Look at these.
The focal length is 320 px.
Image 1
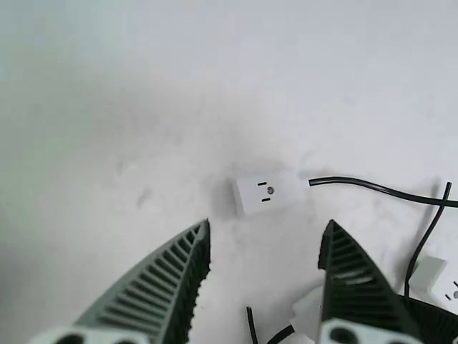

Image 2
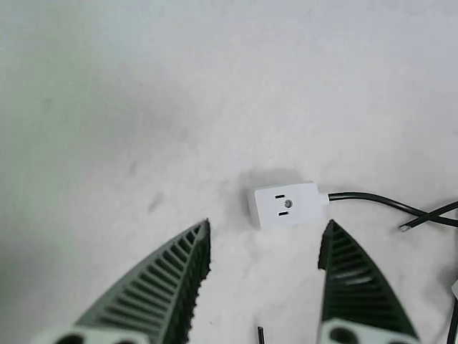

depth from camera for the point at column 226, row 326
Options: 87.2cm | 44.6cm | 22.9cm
22.9cm
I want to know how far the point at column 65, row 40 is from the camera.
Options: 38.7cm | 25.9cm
25.9cm
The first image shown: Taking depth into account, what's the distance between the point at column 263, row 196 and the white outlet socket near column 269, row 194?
0.5cm
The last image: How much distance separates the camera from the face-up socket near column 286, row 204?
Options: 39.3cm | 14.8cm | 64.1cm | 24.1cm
24.1cm
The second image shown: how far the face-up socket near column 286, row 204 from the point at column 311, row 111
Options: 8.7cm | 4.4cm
8.7cm
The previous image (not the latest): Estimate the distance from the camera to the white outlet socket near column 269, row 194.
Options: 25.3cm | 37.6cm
25.3cm
